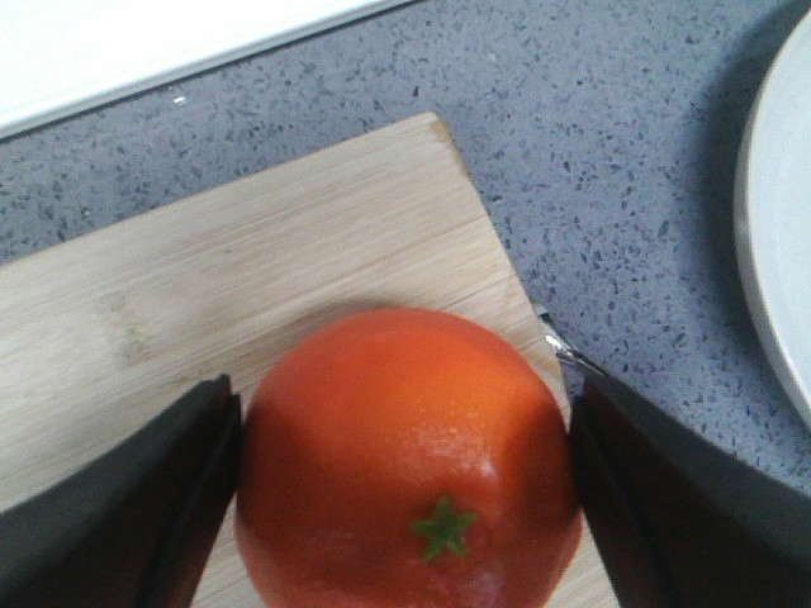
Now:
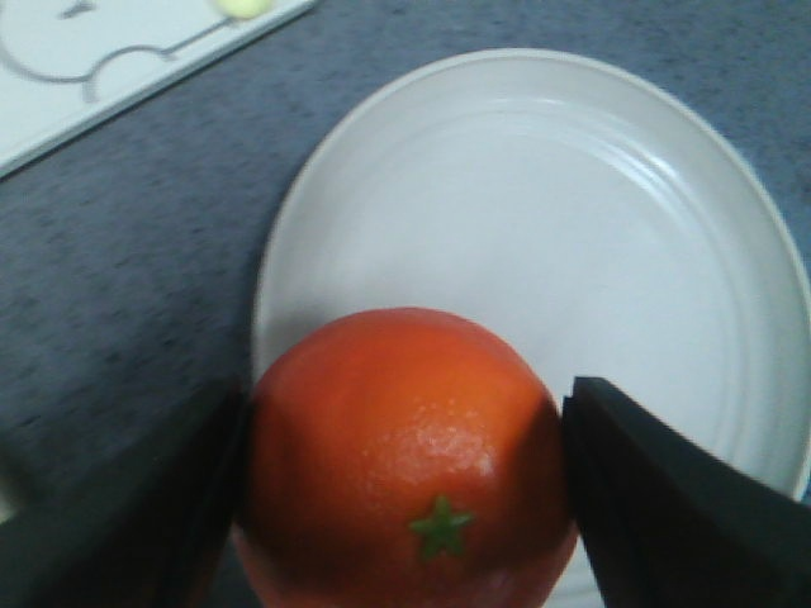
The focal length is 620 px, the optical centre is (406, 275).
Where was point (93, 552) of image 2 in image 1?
on the gripper
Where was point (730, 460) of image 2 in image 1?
out of view
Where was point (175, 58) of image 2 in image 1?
out of view
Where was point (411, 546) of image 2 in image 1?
moved
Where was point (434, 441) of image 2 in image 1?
moved
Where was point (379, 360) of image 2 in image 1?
moved
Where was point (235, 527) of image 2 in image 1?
on the gripper
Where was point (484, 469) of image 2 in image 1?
moved
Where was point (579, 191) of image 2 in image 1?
out of view
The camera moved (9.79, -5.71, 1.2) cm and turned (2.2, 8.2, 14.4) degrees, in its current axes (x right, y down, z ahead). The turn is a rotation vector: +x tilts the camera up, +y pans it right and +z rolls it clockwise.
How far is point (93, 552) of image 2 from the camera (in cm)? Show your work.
In image 1: it moves with the camera, so can't triangulate
Depth by eye ≈ 6.5 cm
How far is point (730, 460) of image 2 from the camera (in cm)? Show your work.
In image 1: out of view, so can't triangulate
Depth by eye ≈ 23.1 cm
